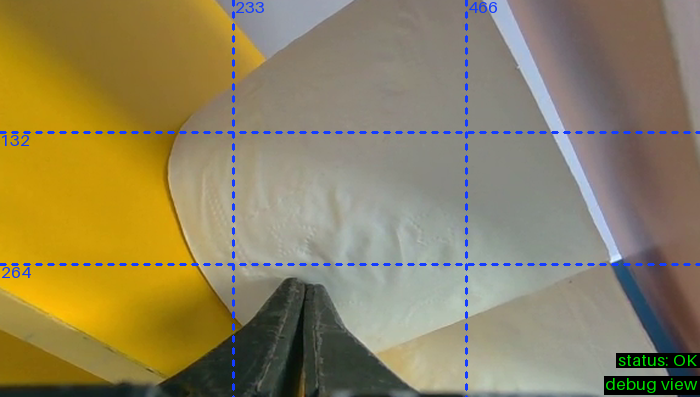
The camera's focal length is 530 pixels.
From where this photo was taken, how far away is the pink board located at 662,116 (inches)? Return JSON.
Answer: {"value_in": 3.8}
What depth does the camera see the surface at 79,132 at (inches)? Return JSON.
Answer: {"value_in": 5.3}
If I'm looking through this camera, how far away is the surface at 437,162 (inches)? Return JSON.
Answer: {"value_in": 5.3}
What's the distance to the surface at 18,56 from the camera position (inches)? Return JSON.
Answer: {"value_in": 5.1}
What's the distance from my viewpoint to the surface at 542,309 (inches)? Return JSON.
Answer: {"value_in": 8.0}
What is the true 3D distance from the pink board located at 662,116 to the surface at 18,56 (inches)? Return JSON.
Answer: {"value_in": 5.7}
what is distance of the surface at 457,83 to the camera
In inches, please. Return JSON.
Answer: {"value_in": 5.0}
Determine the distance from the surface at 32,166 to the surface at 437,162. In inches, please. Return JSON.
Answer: {"value_in": 3.8}
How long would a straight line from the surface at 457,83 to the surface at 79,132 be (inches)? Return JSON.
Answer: {"value_in": 3.8}
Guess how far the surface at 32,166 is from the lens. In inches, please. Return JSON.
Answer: {"value_in": 4.6}
